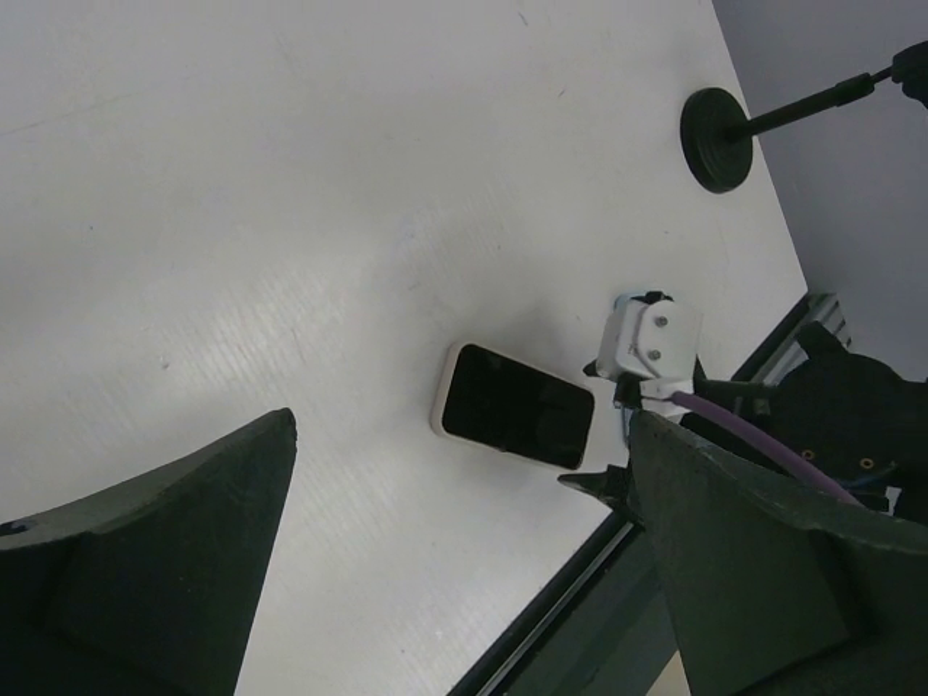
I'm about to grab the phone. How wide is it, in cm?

6.8 cm.

